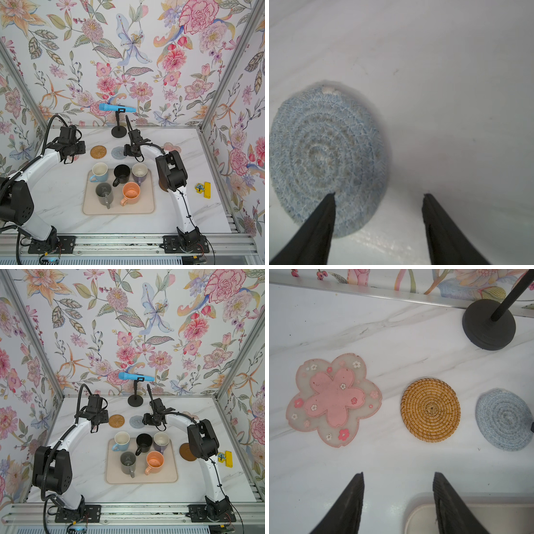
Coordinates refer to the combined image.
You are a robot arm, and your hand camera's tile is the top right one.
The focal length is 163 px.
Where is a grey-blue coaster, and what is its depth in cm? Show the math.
Pixel: (327, 155)
Edge pixels: (296, 93), (359, 229)
Apparent size = √((359 − 296)² + (229 − 93)²) = 150 px
Actual size ≈ 10.6 cm
Depth = focal length × actual size / apparent size = 163 × 10.6 / 150 = 11.5 cm
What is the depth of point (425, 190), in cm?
10.0
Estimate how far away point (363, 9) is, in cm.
11.7
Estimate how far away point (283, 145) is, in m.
0.135
